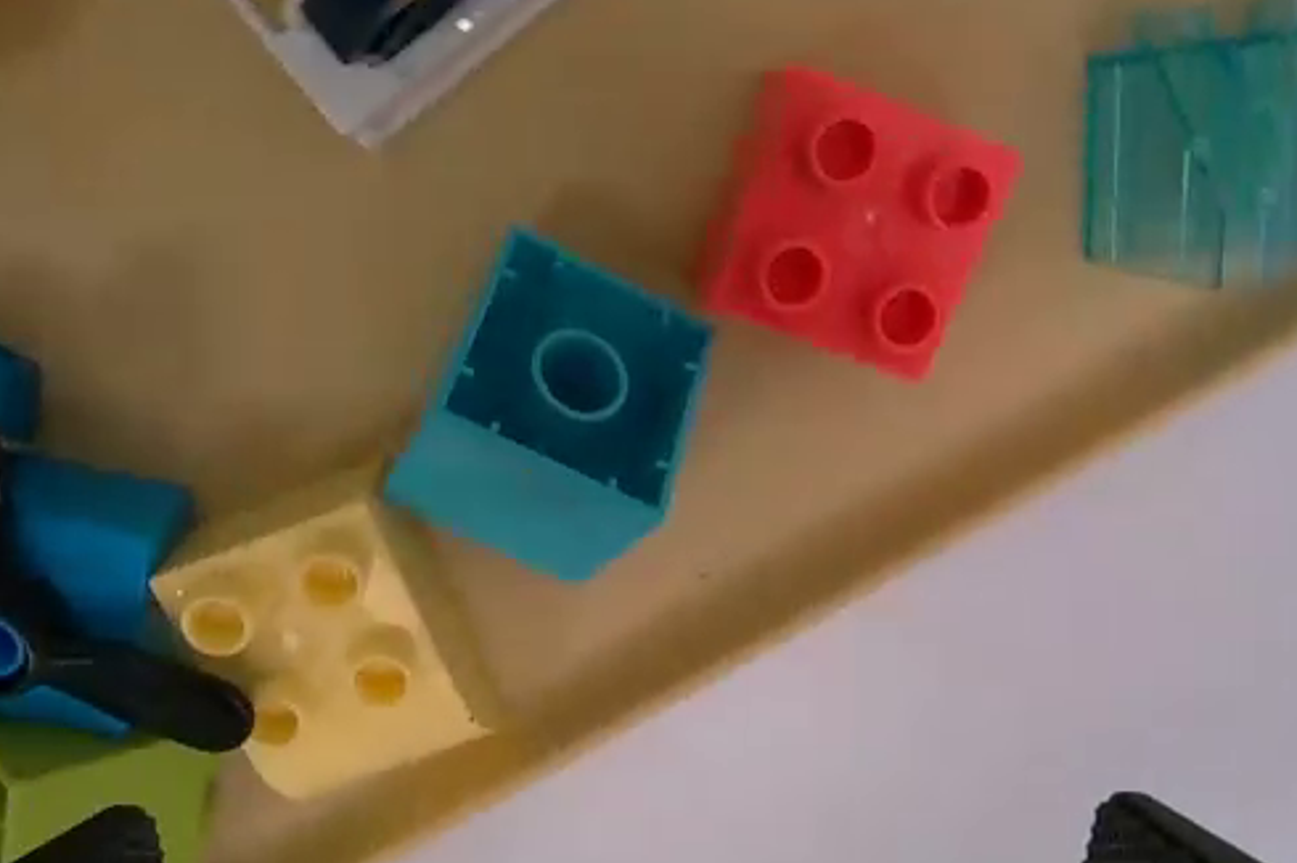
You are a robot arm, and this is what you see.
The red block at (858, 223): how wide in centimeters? The red block at (858, 223) is roughly 3 cm across.
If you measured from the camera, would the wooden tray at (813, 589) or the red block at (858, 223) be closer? Of the two, the wooden tray at (813, 589) and the red block at (858, 223), the one nearest the camera is the red block.
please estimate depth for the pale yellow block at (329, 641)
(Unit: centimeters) Along the camera's viewing axis, the pale yellow block at (329, 641) is 14 cm out.
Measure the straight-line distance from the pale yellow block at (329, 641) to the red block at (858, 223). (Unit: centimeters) The segment joining the pale yellow block at (329, 641) and the red block at (858, 223) has a length of 9 cm.
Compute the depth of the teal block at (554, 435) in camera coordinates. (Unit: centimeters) Relative to the camera, the teal block at (554, 435) sits at a depth of 13 cm.
